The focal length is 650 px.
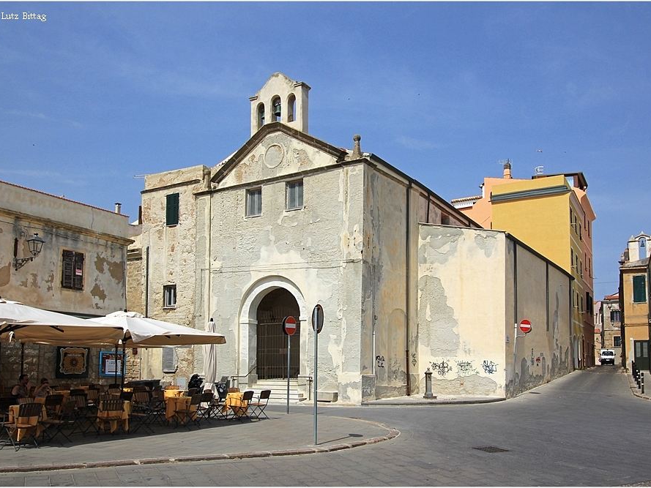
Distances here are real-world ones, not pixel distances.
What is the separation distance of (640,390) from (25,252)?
2273 cm

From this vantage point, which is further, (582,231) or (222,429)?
(582,231)

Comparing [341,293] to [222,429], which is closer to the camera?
[222,429]

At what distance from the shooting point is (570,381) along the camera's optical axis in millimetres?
31727

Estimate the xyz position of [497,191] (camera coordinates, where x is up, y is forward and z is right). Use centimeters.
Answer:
(346, 4278, 1129)

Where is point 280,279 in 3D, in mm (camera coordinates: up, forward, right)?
(-1325, 24213, -1675)

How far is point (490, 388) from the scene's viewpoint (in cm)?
2325

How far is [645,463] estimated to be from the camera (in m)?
9.93

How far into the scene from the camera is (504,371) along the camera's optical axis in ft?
75.5

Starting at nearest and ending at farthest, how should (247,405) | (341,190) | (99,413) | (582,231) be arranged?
(99,413) → (247,405) → (341,190) → (582,231)

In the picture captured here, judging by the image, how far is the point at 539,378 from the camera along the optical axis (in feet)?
94.6

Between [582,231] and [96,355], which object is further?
[582,231]

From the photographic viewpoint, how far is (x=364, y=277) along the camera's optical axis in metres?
21.9

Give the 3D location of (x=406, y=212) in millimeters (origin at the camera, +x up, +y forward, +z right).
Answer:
(1202, 24928, 3073)

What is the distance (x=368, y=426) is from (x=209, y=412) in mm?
3841

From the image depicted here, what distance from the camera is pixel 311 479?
854 centimetres

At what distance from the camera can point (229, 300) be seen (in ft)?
83.1

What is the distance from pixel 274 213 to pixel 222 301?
415 cm

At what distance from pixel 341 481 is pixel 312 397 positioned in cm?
1359

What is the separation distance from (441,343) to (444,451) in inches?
529

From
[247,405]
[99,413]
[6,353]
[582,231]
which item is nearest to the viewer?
[99,413]

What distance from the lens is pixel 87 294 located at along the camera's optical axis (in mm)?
22067

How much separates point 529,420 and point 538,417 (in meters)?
0.95
